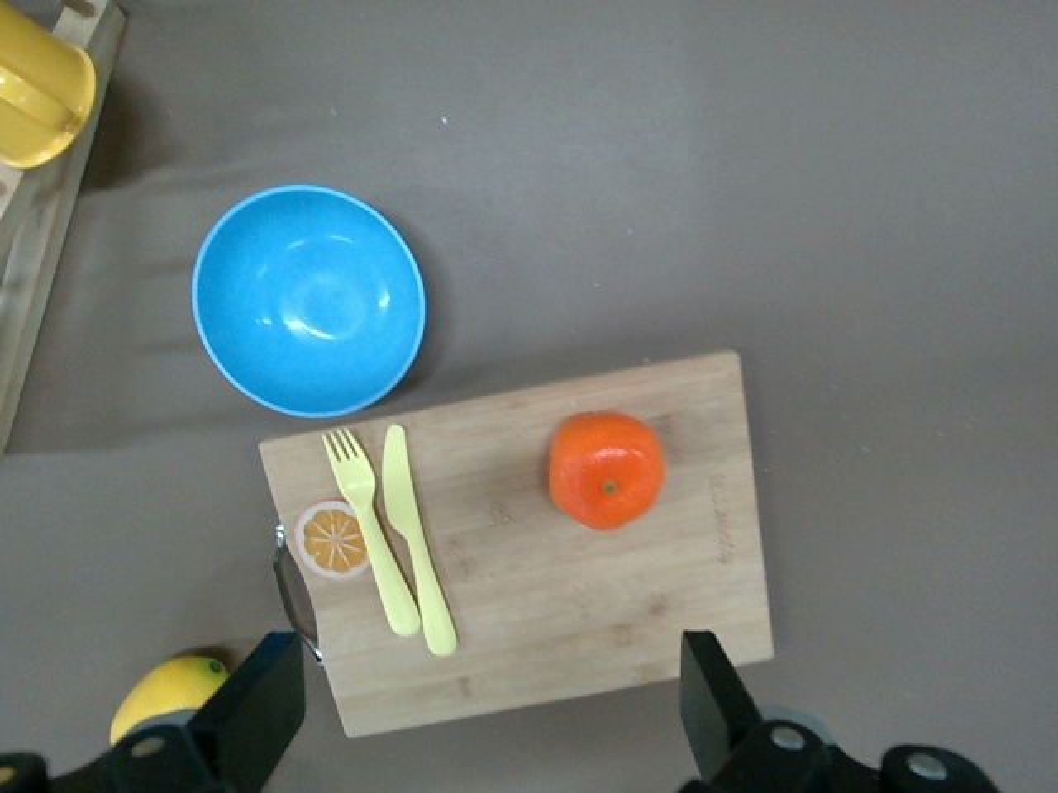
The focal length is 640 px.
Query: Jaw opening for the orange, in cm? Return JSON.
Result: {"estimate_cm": 7.3}
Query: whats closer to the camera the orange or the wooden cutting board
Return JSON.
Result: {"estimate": "orange"}
